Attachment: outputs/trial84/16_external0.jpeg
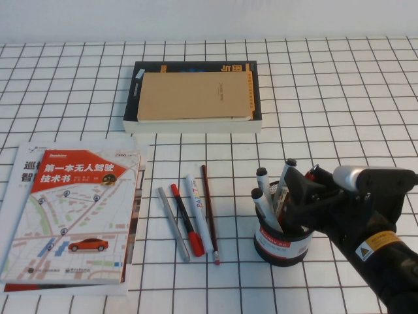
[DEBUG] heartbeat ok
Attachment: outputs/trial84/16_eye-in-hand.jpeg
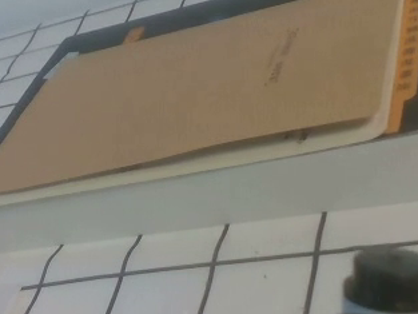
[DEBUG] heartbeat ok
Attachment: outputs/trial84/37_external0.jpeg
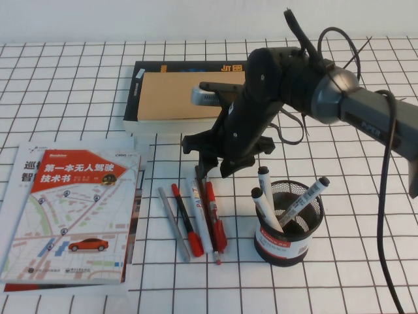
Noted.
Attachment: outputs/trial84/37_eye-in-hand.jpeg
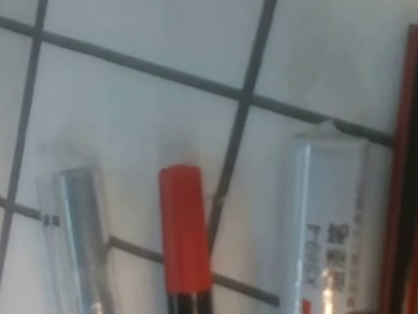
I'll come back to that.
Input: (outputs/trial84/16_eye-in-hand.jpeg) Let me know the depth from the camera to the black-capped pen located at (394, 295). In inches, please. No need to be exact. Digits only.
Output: 5
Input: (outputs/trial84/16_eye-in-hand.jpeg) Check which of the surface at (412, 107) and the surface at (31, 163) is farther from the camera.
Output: surface at (31, 163)
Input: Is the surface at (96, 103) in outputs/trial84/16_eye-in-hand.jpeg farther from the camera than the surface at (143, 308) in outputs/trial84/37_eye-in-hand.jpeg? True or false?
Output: True.
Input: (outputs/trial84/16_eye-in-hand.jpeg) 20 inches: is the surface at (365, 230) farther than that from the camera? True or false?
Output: False.
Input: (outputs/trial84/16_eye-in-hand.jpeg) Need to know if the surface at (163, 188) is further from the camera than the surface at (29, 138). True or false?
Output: False.
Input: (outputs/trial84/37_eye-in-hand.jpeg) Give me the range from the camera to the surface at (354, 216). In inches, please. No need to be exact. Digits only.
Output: 6
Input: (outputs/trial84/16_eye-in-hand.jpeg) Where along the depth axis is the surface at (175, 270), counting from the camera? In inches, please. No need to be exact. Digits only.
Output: 14
